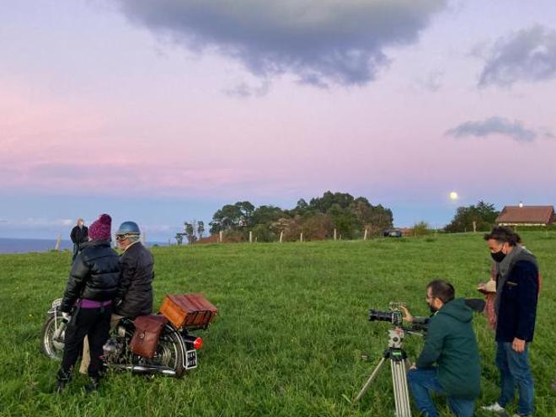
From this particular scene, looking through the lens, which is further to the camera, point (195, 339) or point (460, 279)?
point (460, 279)

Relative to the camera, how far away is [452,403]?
4.98 metres

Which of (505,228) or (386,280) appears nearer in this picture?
(505,228)

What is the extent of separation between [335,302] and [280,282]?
139 inches

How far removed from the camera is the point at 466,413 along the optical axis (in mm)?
4893

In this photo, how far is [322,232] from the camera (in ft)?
197

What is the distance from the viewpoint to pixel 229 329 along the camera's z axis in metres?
8.97

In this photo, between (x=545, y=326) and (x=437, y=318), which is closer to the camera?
(x=437, y=318)

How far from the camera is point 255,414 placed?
5.47m

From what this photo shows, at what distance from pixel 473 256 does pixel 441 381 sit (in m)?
22.5

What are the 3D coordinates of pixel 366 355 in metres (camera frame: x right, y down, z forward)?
(1.41, 2.35, 7.50)

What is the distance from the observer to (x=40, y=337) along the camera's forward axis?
8.01 m

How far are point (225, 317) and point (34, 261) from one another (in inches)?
680

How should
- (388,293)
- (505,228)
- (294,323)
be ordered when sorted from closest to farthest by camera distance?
(505,228) → (294,323) → (388,293)

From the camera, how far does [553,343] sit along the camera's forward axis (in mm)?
8289

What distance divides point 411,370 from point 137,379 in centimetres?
350

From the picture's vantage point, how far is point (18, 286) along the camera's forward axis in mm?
14609

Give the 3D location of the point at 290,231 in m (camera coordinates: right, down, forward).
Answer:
(1.57, 2.94, 60.25)

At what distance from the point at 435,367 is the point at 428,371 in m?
0.11

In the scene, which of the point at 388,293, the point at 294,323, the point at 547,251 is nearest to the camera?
the point at 294,323

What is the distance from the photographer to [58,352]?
706 cm

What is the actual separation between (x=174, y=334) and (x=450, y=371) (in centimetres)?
352

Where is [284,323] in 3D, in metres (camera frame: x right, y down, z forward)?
(0.13, 2.35, 9.52)
